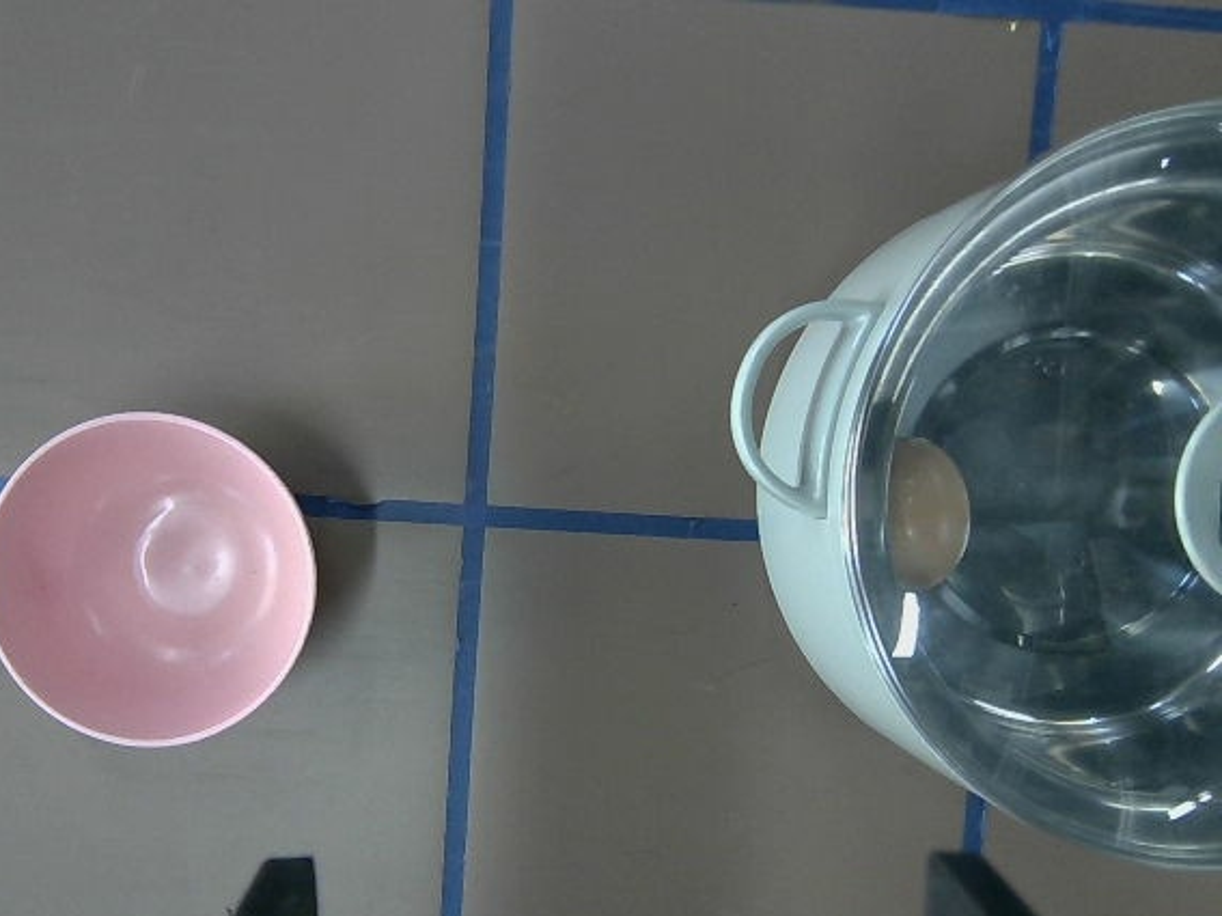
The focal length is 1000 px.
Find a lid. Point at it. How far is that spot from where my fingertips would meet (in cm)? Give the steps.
Where the fingertips would meet: pixel (615, 878), depth ~ 16.0 cm
Lid: pixel (1033, 518), depth ~ 41.7 cm
Ahead = object depth - fingertip depth = 41.7 - 16.0 = 25.7 cm
Right of the fingertips ~ 19.4 cm
Down from the fingertips ~ -5.7 cm
Distance = sqrt(ahead**2 + right**2 + down**2) = sqrt(25.7**2 + 19.4**2 + (-5.7)**2) = 32.7 cm
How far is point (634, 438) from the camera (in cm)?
45.1
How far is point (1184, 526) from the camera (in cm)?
35.3
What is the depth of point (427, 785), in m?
0.461
